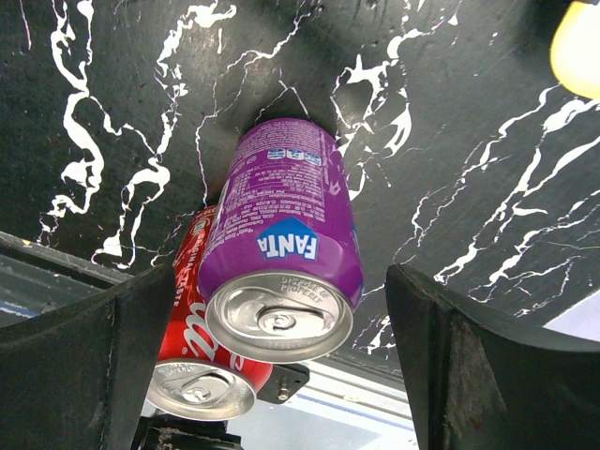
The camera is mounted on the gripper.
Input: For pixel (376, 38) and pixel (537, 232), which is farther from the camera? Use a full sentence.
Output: Of pixel (376, 38) and pixel (537, 232), the more distant from the viewpoint is pixel (537, 232).
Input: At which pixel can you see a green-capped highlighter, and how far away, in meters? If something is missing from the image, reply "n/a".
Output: n/a
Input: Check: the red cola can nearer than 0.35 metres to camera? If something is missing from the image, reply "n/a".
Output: Yes.
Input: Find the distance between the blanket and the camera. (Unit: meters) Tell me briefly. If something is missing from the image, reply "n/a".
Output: n/a
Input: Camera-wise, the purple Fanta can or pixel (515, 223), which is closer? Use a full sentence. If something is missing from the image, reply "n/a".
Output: Between the purple Fanta can and pixel (515, 223), the lens is nearest to the purple Fanta can.
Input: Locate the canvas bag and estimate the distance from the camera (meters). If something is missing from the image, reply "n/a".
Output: n/a
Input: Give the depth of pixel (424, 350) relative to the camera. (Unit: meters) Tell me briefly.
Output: Pixel (424, 350) lies at roughly 0.109 metres from the camera.
